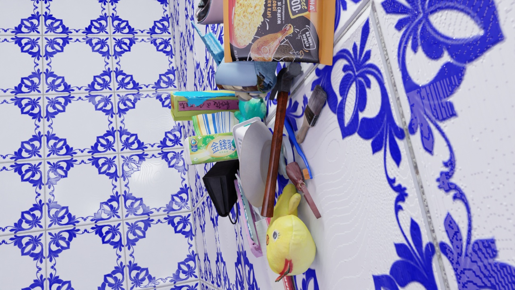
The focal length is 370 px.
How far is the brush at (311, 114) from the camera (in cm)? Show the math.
Edges: (322, 88), (297, 142)
Physical span across the view: about 11.0 cm
Apparent span = sqrt((322 - 297)^2 + (142 - 88)^2) = 60 px
Depth = focal length * physical span / apparent span = 370 * 11.0 / 60 = 67.8 cm
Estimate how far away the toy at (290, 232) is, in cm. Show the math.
Edges: (283, 189), (306, 270)
Physical span across the view: about 16.9 cm
Apparent span = sqrt((306 - 283)^2 + (270 - 189)^2) = 84 px
Depth = focal length * physical span / apparent span = 370 * 16.9 / 84 = 74.4 cm
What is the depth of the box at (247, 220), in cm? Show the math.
Edges: (237, 174), (257, 257)
Physical span across the view: about 24.3 cm
Apparent span = sqrt((257 - 237)^2 + (257 - 174)^2) = 85 px
Depth = focal length * physical span / apparent span = 370 * 24.3 / 85 = 105.8 cm
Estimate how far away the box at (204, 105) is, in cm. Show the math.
Edges: (170, 106), (238, 104)
Physical span across the view: about 20.5 cm
Apparent span = sqrt((238 - 170)^2 + (106 - 104)^2) = 68 px
Depth = focal length * physical span / apparent span = 370 * 20.5 / 68 = 111.5 cm
